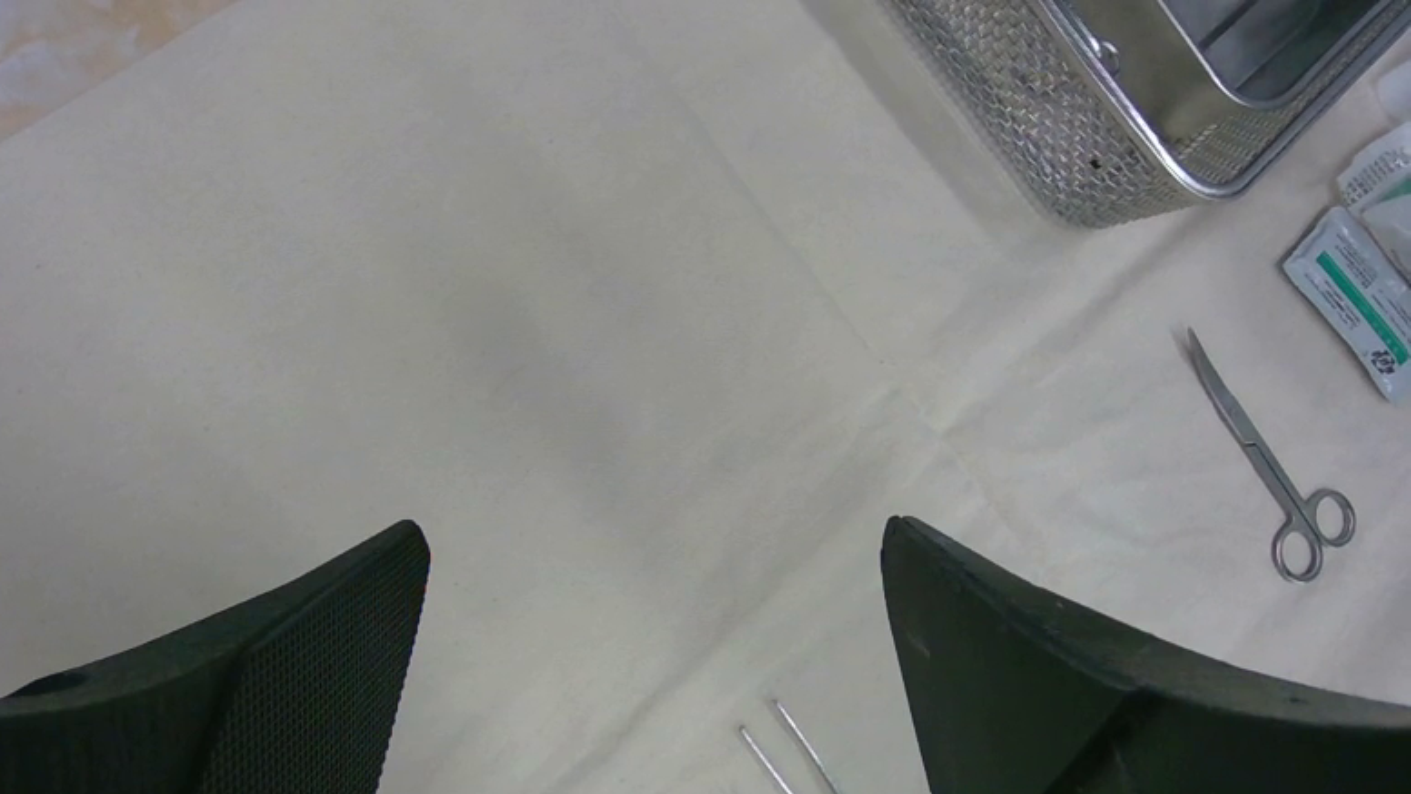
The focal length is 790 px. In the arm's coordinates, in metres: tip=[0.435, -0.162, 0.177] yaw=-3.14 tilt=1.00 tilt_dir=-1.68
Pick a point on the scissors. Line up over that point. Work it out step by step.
Scissors: at (1301, 526)
Where the gripper would land: (579, 535)
Gap right in the picture: about 0.346 m
Gap up in the picture: about 0.005 m
Picture right, in the arm's axes = (cos(yaw), sin(yaw)) = (cos(-3.14), sin(-3.14)) = (-1.000, -0.002)
Picture up, in the arm's axes = (-sin(yaw), cos(yaw)) = (0.002, -1.000)
Move = gap right * picture right + gap up * picture up = 0.346 * (-1.000, -0.002) + 0.005 * (0.002, -1.000) = (-0.346, -0.006) m
New position = tip + move = (0.435, -0.162) + (-0.346, -0.006) = (0.089, -0.168) m
Distance to move = sqrt((-0.346)^2 + (-0.006)^2) = 0.346 m
Lined up to begin with (within 0.02 m)? 0.346 >= 0.02, so no
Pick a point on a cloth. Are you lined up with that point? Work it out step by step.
Cloth: at (591, 282)
Where the gripper would land: (579, 535)
Gap right in the picture: about 0.002 m
Gap up in the picture: about 0.097 m
Picture right, in the arm's axes = (cos(yaw), sin(yaw)) = (cos(-3.14), sin(-3.14)) = (-1.000, -0.002)
Picture up, in the arm's axes = (-sin(yaw), cos(yaw)) = (0.002, -1.000)
Move = gap right * picture right + gap up * picture up = 0.002 * (-1.000, -0.002) + 0.097 * (0.002, -1.000) = (-0.002, -0.097) m
New position = tip + move = (0.435, -0.162) + (-0.002, -0.097) = (0.433, -0.259) m
Distance to move = sqrt((-0.002)^2 + (-0.097)^2) = 0.097 m
Lined up (within 0.02 m)? 0.097 >= 0.02, so no
